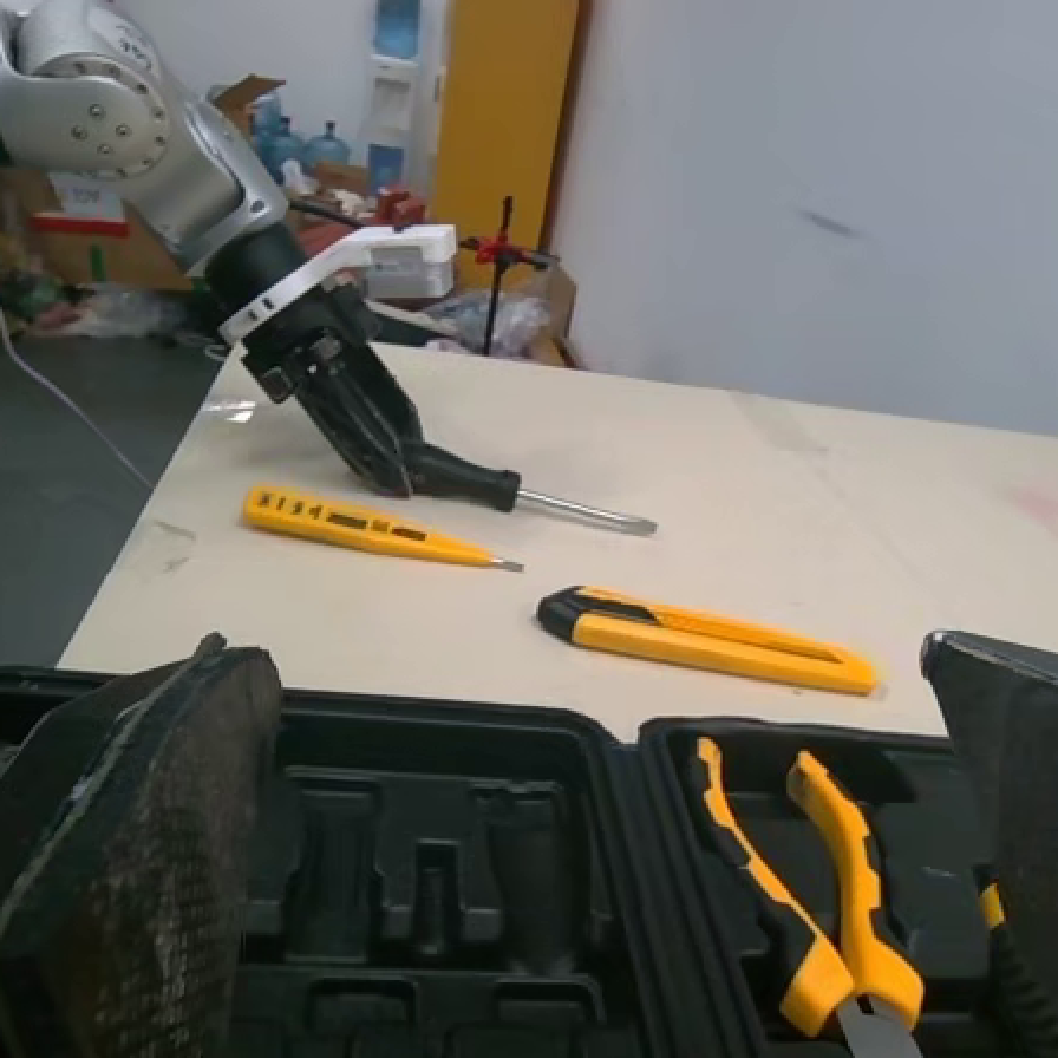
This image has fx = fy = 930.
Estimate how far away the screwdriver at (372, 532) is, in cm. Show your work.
Physical size ≈ 12.6 cm
Endpoints: (244, 500), (519, 569)
Size in pixels = √((519 - 244)² + (569 - 500)²) = 284 px
Distance = focal length × physical size / size in pixels = 930 × 12.6 / 284 = 41.3 cm
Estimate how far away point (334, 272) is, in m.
0.43
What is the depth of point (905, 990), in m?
0.22
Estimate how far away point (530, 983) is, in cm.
21.7
